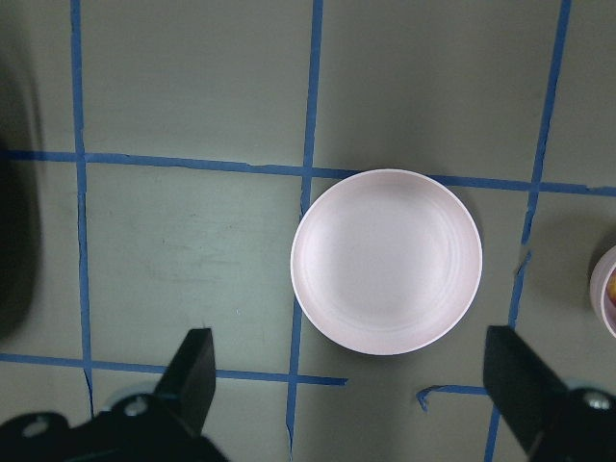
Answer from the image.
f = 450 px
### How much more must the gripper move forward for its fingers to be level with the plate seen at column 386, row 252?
32.4 centimetres.

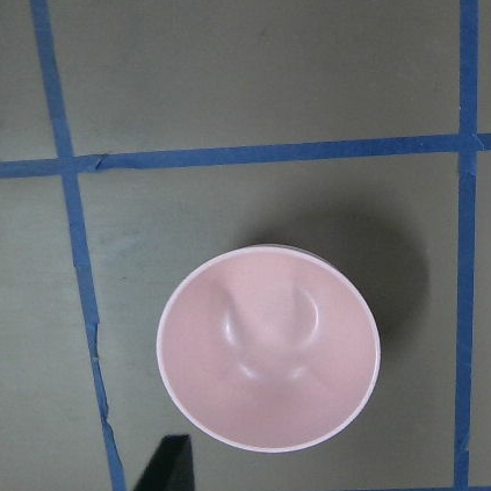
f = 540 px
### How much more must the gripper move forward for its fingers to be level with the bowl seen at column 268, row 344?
18.5 centimetres.

